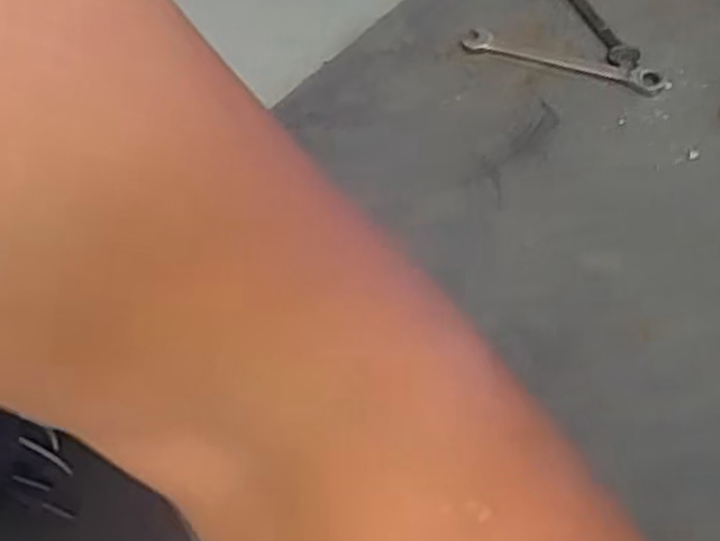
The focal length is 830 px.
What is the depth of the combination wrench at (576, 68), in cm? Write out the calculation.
Edges: (462, 39), (668, 87)
Actual size across the view ≈ 17.4 cm
Size in pixels = √((668 − 462)² + (87 − 39)²) = 212 px
Distance from the camera = focal length × actual size / size in pixels = 830 × 17.4 / 212 = 68.1 cm
